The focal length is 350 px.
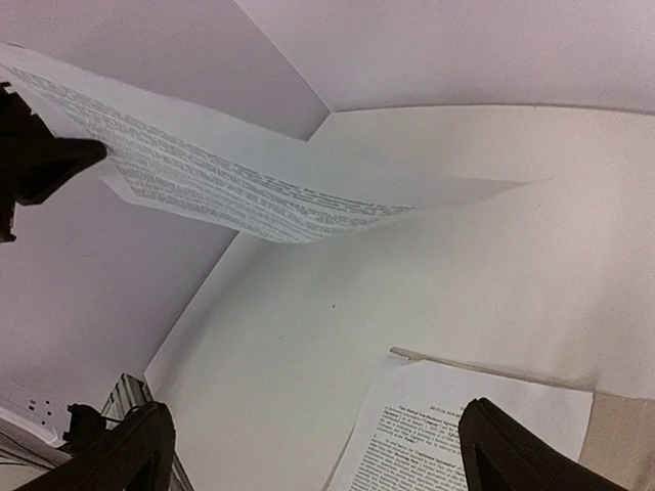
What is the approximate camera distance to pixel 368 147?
1.891 feet

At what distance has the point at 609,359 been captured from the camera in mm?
204

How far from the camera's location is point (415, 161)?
0.484 meters

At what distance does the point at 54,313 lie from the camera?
1.688 feet

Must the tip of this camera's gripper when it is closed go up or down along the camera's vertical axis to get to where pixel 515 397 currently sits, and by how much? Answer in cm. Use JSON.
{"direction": "down", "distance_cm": 7.3}

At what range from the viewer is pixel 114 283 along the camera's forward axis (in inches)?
22.79

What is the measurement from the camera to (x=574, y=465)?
0.052 meters

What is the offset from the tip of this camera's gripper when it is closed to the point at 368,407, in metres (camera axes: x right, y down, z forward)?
(0.049, 0.108, 0.229)

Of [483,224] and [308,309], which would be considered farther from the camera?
[308,309]

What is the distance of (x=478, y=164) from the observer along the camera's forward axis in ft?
1.329

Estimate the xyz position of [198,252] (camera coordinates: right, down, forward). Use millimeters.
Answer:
(-244, 12, 674)

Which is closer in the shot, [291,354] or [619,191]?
[619,191]

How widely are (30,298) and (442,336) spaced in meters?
0.660

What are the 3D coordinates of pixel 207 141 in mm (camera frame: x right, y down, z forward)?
(-56, -51, 162)

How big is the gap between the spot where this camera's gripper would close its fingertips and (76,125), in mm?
204

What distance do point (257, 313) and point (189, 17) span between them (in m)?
0.568

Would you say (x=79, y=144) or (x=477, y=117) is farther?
(x=477, y=117)

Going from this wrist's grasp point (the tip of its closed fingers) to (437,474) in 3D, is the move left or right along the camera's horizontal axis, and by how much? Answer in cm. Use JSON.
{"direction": "right", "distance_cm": 10.0}

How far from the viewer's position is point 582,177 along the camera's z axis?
299 millimetres

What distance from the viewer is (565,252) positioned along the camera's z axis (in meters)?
0.277

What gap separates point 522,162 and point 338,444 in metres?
0.375

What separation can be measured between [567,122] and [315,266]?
39.2 cm

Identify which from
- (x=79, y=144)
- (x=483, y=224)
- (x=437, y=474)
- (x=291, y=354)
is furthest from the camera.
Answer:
(x=291, y=354)

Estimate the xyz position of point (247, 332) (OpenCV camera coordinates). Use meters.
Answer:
(-0.109, 0.129, 0.507)

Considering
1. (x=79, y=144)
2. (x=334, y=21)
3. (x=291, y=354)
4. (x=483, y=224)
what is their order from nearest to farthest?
1. (x=79, y=144)
2. (x=483, y=224)
3. (x=291, y=354)
4. (x=334, y=21)

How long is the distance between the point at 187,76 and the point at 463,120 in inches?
19.53

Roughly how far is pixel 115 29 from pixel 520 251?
711mm
